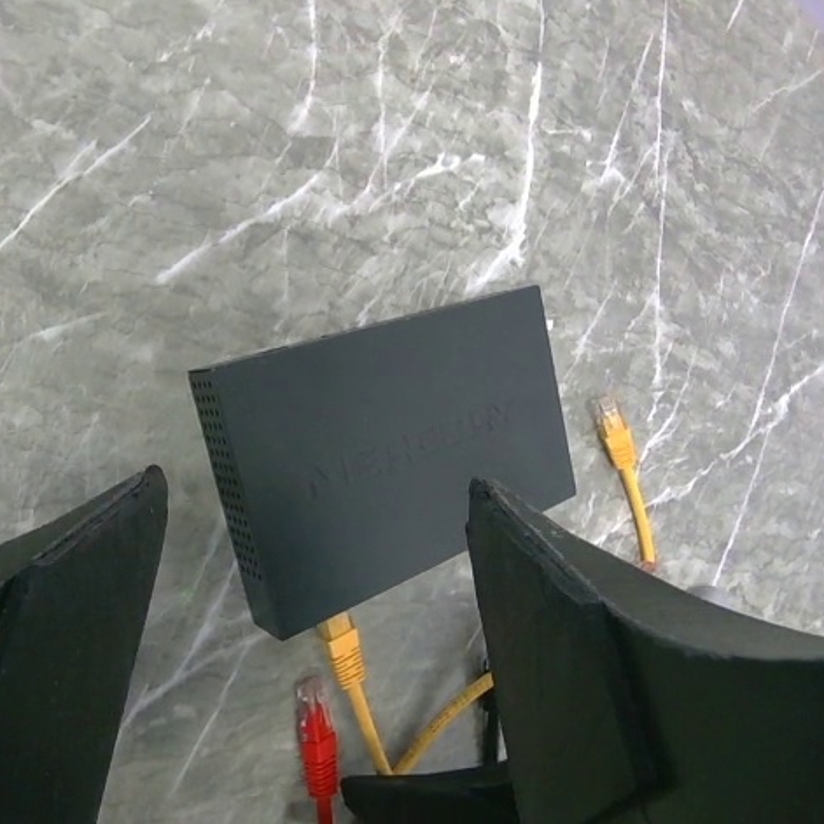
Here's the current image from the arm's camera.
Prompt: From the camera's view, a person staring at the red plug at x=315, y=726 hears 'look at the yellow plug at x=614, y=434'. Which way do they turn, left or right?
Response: right

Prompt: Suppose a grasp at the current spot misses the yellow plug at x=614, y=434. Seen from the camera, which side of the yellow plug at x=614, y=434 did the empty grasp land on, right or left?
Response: left

